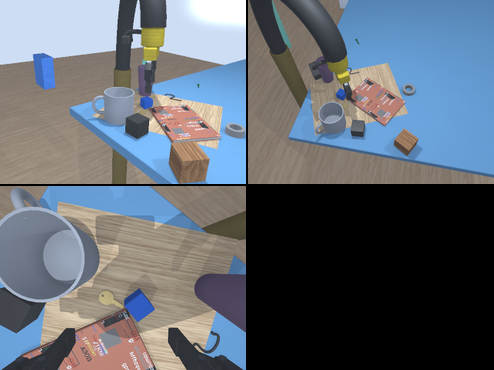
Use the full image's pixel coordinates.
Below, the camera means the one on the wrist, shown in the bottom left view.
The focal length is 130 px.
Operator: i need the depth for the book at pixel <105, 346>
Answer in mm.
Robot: 222mm
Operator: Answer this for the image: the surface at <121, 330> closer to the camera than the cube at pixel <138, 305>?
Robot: no
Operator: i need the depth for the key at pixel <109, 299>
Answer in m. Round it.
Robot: 0.22m
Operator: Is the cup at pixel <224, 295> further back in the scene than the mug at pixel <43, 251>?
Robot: no
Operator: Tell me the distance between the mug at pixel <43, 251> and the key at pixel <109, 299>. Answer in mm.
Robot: 125mm
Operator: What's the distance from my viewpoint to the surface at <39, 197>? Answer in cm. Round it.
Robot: 102cm
